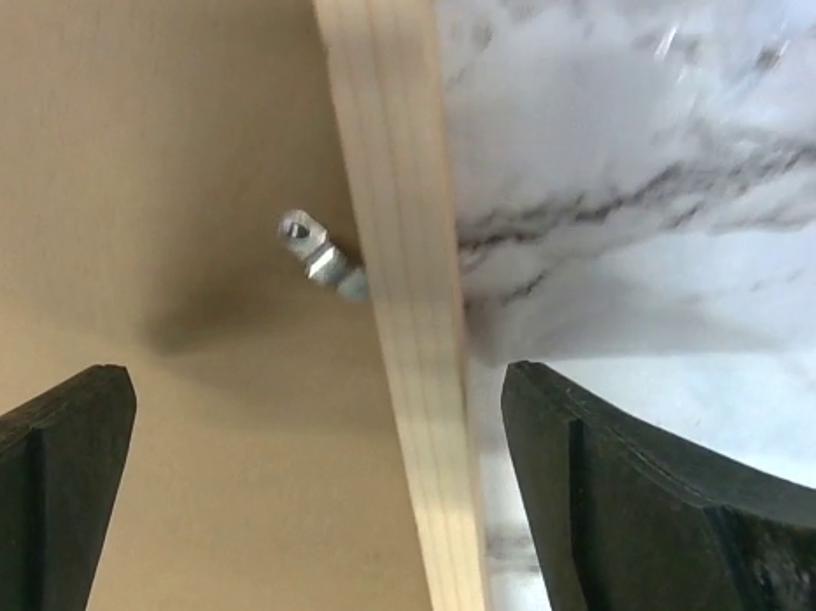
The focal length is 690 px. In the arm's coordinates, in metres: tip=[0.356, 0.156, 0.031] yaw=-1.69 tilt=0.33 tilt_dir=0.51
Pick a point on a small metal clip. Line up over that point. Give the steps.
Small metal clip: pixel (330, 268)
Going straight down, the gripper lands at: (325, 352)
Gap right in the image ≈ 0.001 m
Gap up in the image ≈ 0.024 m
Image right, in the arm's axes = (cos(yaw), sin(yaw)) = (cos(-1.69), sin(-1.69)) = (-0.119, -0.993)
Image up, in the arm's axes = (-sin(yaw), cos(yaw)) = (0.993, -0.119)
Move = gap right × image right + gap up × image up = 0.001 × (-0.119, -0.993) + 0.024 × (0.993, -0.119) = (0.024, -0.004) m
Target = tip + move = (0.356, 0.156) + (0.024, -0.004) = (0.380, 0.152) m
Distance to move = √(0.024² + (-0.004)²) = 0.024 m
Already lined up (within 0.02 m)? 0.024 ≥ 0.02, so no
